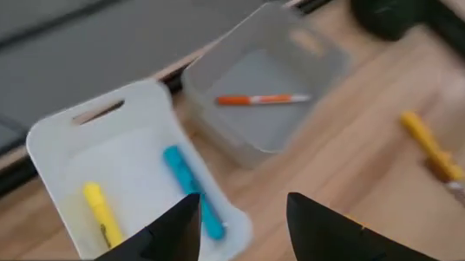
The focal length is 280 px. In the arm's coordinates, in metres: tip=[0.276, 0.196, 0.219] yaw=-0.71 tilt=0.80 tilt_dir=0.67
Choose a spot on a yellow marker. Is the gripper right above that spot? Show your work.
Yellow marker: at (441, 157)
Going straight down, the gripper lands at: (193, 259)
Error right in the picture ≈ 0.363 m
Error up in the picture ≈ 0.146 m
Picture right, in the arm's axes = (cos(yaw), sin(yaw)) = (cos(-0.71), sin(-0.71)) = (0.758, -0.652)
Picture up, in the arm's axes = (-sin(yaw), cos(yaw)) = (0.652, 0.758)
Move = error right × picture right + error up × picture up = 0.363 × (0.758, -0.652) + 0.146 × (0.652, 0.758) = (0.370, -0.126) m
Goal = tip + move = (0.276, 0.196) + (0.370, -0.126) = (0.646, 0.070) m
Length of the move = √(0.370² + (-0.126)²) = 0.391 m
Lined up (within 0.02 m)? 0.391 ≥ 0.02, so no
